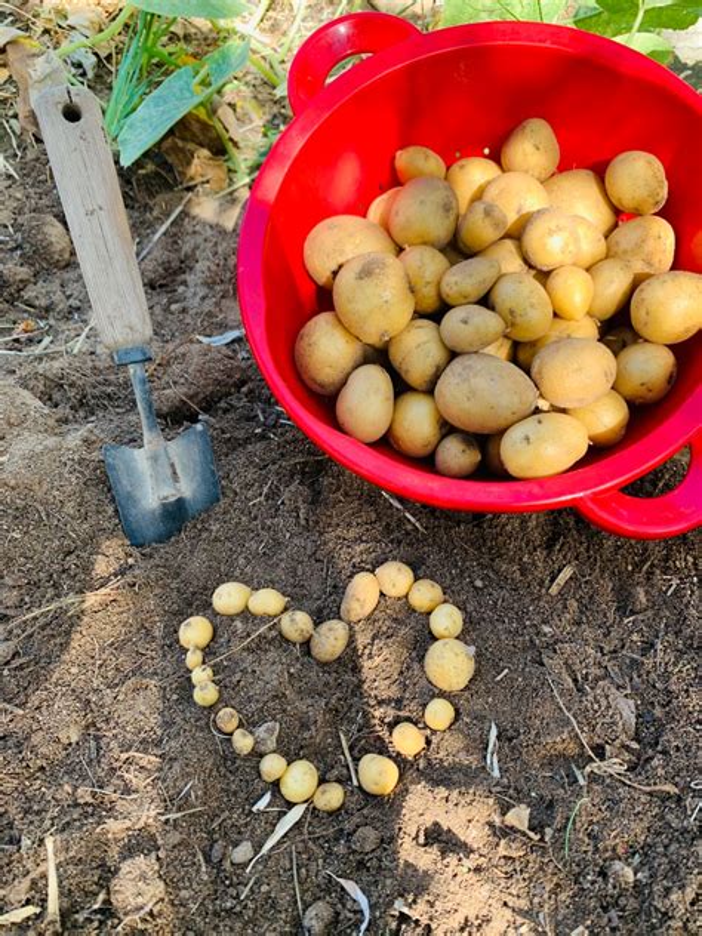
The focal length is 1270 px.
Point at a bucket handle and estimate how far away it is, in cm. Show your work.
Location: (341, 49)
Endpoints: (288, 85), (399, 17)
Span in pixels = sqrt((399 - 288)**2 + (85 - 17)**2) = 130 px
Physical span ~ 8.0 cm
Distance from the camera = focal length * physical span / span in pixels = 1270 * 8.0 / 130 = 78.2 cm
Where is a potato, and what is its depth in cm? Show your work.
Location: (483, 393)
Endpoints: (436, 390), (535, 397)
Span in pixels = sqrt((535 - 436)**2 + (397 - 390)**2) = 99 px
Physical span ~ 5.6 cm
Distance from the camera = focal length * physical span / span in pixels = 1270 * 5.6 / 99 = 71.8 cm
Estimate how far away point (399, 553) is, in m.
0.777
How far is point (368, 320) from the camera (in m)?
0.733
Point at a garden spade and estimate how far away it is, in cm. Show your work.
Location: (122, 322)
Endpoints: (64, 86), (175, 530)
Span in pixels = sqrt((175 - 64)**2 + (530 - 86)**2) = 458 px
Physical span ~ 27.5 cm
Distance from the camera = focal length * physical span / span in pixels = 1270 * 27.5 / 458 = 76.3 cm
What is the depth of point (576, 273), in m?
0.744
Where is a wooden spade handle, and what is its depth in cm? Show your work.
Location: (95, 214)
Endpoints: (62, 86), (131, 347)
Span in pixels = sqrt((131 - 62)**2 + (347 - 86)**2) = 270 px
Physical span ~ 15.9 cm
Distance from the camera = focal length * physical span / span in pixels = 1270 * 15.9 / 270 = 74.8 cm
